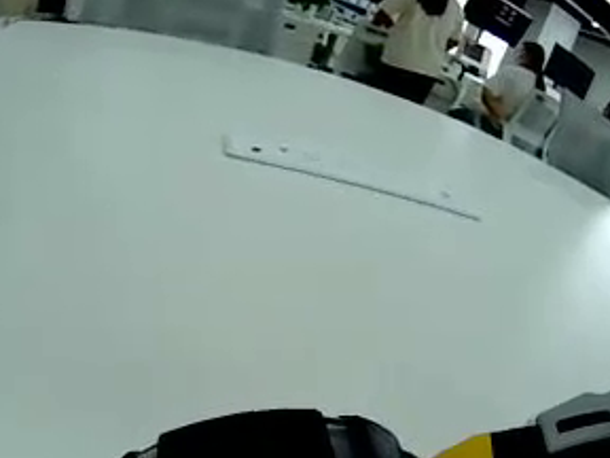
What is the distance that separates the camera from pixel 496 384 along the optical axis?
0.844ft

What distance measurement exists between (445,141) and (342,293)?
0.605 m

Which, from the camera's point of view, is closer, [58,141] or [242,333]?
[242,333]

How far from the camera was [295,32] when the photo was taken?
12.195 feet

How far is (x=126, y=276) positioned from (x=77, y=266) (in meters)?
0.029

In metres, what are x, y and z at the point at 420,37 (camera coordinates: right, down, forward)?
(0.843, -1.436, 3.049)

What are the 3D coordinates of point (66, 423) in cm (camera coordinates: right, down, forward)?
(-9.5, 7.4, 14.9)

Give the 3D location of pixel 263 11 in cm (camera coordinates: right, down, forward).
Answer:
(-9.2, -50.3, 94.9)

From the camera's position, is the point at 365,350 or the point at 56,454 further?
the point at 365,350

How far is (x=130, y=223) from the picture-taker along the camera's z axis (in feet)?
0.898

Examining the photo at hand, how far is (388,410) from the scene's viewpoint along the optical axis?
213 mm

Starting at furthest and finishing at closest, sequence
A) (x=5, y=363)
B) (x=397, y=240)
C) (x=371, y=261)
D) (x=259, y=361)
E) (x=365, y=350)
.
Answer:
(x=397, y=240) > (x=371, y=261) > (x=365, y=350) > (x=259, y=361) > (x=5, y=363)

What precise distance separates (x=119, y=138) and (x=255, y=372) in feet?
0.865

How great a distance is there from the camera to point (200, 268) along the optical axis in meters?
0.260

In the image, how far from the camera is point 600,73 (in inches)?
222.14

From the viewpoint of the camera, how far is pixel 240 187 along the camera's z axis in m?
0.363

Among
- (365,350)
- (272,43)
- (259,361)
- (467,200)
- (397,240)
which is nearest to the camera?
(259,361)

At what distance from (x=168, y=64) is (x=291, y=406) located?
1.933 ft

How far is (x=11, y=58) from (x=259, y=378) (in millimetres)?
579

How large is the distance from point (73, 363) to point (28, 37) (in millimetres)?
699

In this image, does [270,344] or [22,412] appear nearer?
[22,412]

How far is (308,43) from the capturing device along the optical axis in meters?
3.763

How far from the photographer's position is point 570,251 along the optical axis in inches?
22.10
